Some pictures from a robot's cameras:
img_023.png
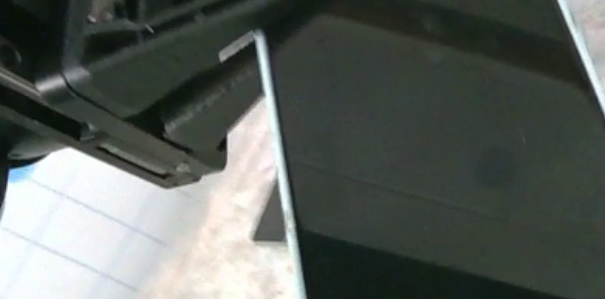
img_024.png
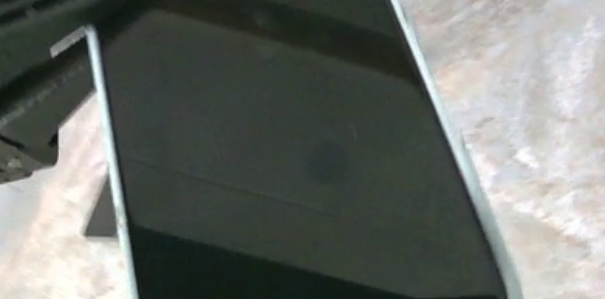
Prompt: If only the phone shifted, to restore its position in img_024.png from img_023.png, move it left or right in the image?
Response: Left.

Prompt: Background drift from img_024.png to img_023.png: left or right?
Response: Right.

